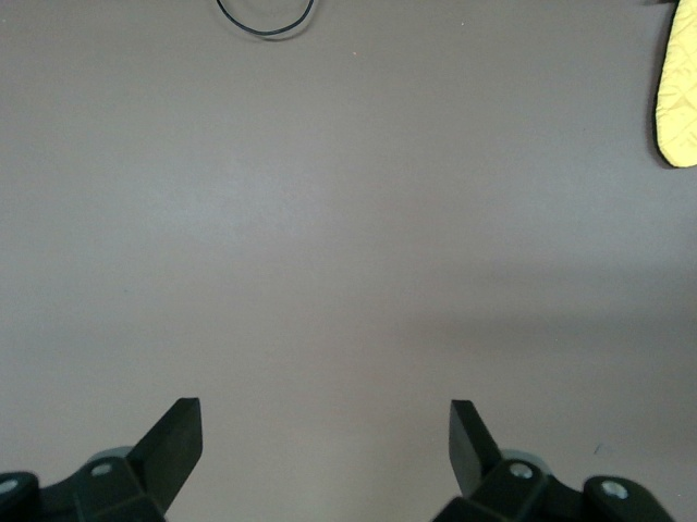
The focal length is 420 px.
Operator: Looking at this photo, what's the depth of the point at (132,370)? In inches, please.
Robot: 25.5
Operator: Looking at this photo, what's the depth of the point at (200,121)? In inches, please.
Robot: 24.1
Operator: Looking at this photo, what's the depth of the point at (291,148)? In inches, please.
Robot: 24.0
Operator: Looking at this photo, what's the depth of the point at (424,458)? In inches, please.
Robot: 25.2
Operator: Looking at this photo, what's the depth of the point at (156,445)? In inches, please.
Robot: 4.7
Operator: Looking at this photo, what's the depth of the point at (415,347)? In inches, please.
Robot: 24.6
